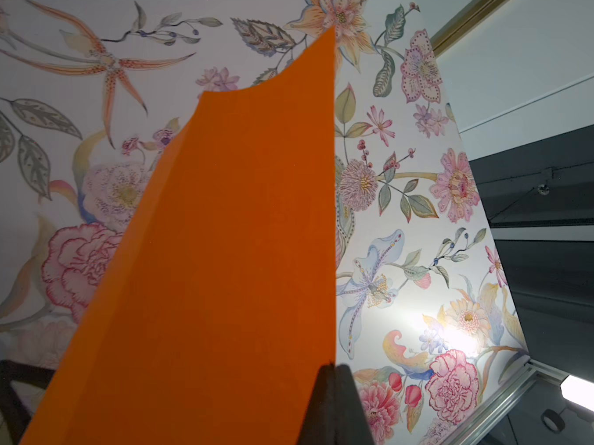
Distance of the point at column 498, row 68 from the lens? Use millimeters. Digits only. 1488
Looking at this photo, what's the depth of the point at column 24, row 51? Use millimeters. Digits only. 488
What's the z-distance of the point at column 425, row 187 from the camera? Use millimeters. Digits only. 658
What's the camera's distance to the point at column 429, row 281? Use millimeters. Digits only. 650
Find the distance between the point at column 484, row 217 and the camera. Use millimeters. Digits only. 700
